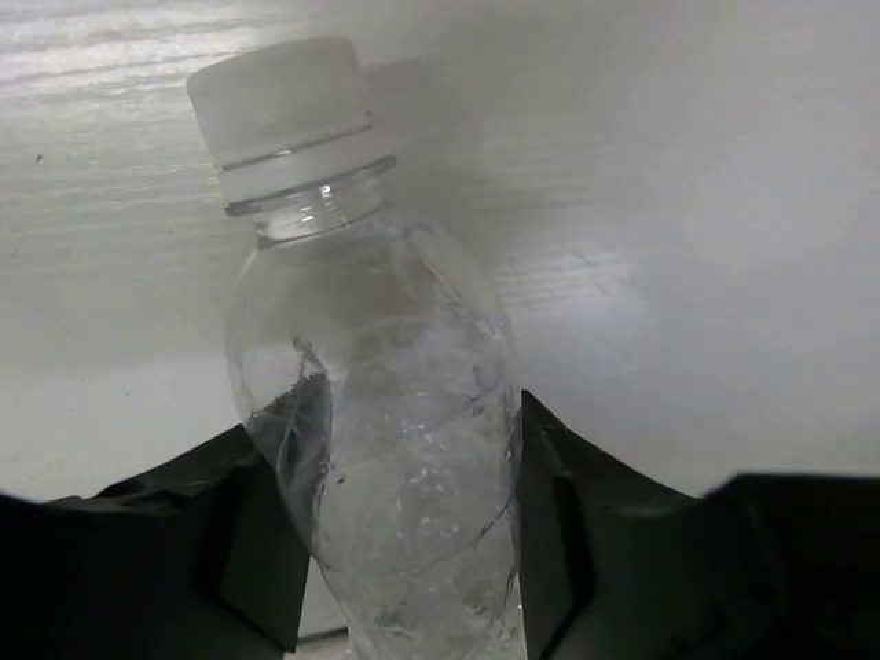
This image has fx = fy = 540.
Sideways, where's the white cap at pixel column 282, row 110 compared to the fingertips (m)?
left by 0.034 m
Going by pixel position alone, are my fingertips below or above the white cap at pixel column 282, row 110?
below
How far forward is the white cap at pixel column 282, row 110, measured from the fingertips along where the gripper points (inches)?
approx. 1.9 in
